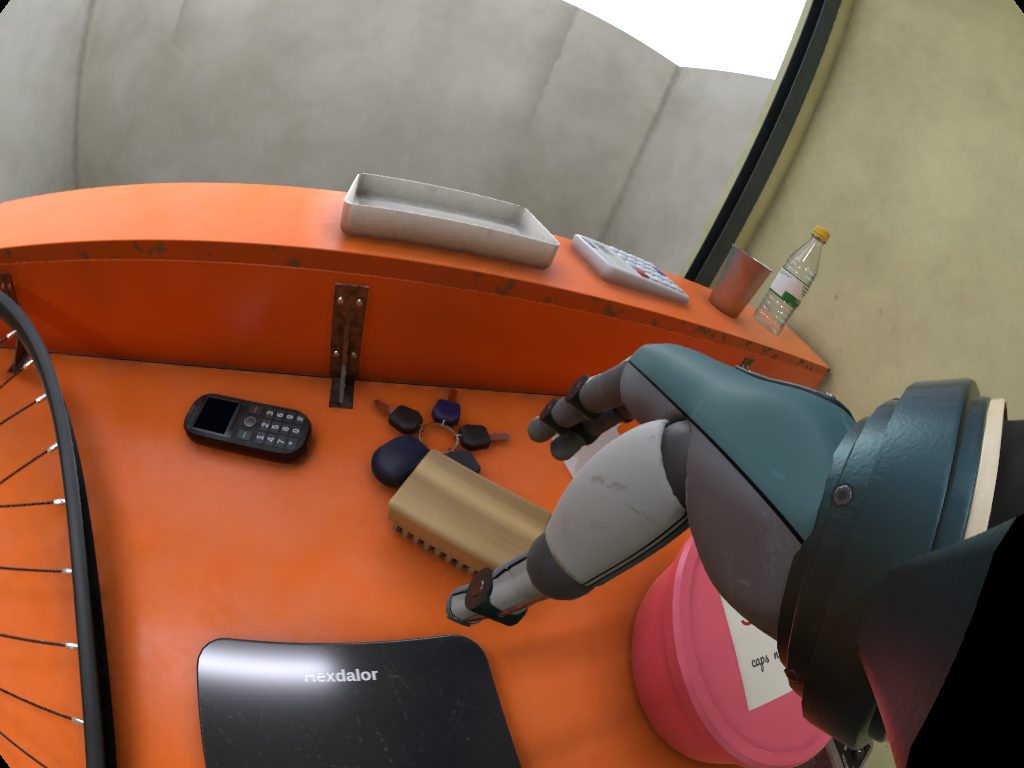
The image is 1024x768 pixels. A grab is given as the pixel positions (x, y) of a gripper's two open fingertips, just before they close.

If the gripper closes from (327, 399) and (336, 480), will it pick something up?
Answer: No

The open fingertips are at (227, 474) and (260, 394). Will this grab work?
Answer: Yes

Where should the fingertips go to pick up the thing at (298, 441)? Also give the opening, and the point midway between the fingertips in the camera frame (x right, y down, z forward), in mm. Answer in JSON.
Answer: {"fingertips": [[235, 476], [255, 394]], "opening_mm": 86, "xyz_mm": [-211, 38, 249]}

